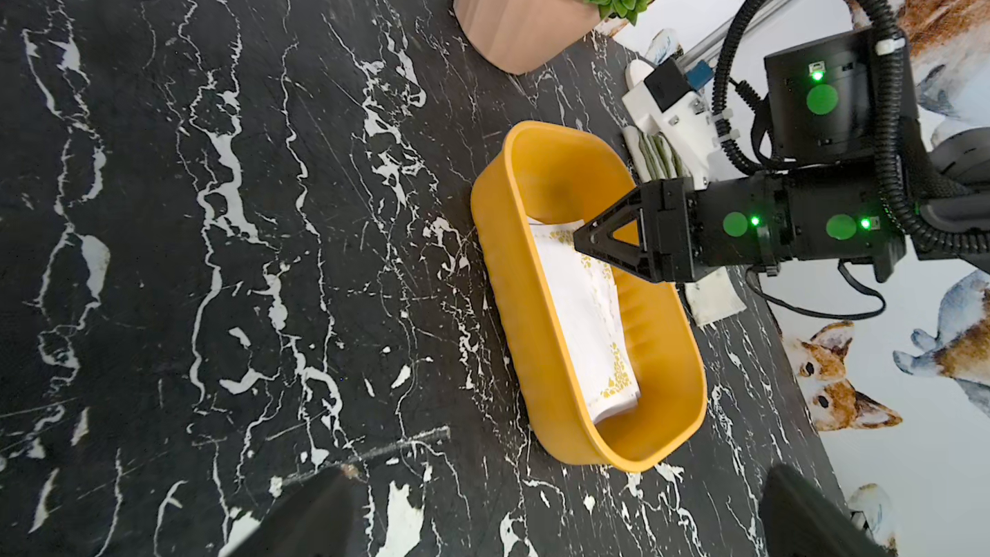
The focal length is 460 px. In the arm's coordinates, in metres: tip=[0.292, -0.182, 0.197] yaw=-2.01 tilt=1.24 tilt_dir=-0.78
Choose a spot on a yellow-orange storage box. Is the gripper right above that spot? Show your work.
Yellow-orange storage box: pixel (557, 419)
Going straight down, the gripper lands at: (267, 542)
Gap right in the image ≈ 0.136 m
Gap up in the image ≈ 0.066 m
Image right, in the arm's axes = (cos(yaw), sin(yaw)) = (cos(-2.01), sin(-2.01)) = (-0.425, -0.905)
Image up, in the arm's axes = (-sin(yaw), cos(yaw)) = (0.905, -0.425)
Move = gap right × image right + gap up × image up = 0.136 × (-0.425, -0.905) + 0.066 × (0.905, -0.425) = (0.002, -0.151) m
Goal = tip + move = (0.292, -0.182) + (0.002, -0.151) = (0.294, -0.333) m
Distance to move = √(0.002² + (-0.151)²) = 0.151 m
Lined up (within 0.02 m)? 0.151 ≥ 0.02, so no
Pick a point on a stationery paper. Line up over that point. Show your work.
Stationery paper: pixel (584, 318)
Going straight down, the gripper lands at: (267, 542)
Gap right in the image ≈ 0.174 m
Gap up in the image ≈ 0.147 m
Image right, in the arm's axes = (cos(yaw), sin(yaw)) = (cos(-2.01), sin(-2.01)) = (-0.425, -0.905)
Image up, in the arm's axes = (-sin(yaw), cos(yaw)) = (0.905, -0.425)
Move = gap right × image right + gap up × image up = 0.174 × (-0.425, -0.905) + 0.147 × (0.905, -0.425) = (0.059, -0.220) m
Goal = tip + move = (0.292, -0.182) + (0.059, -0.220) = (0.351, -0.402) m
Distance to move = √(0.059² + (-0.220)²) = 0.228 m
Lined up already (within 0.02 m)? 0.228 ≥ 0.02, so no
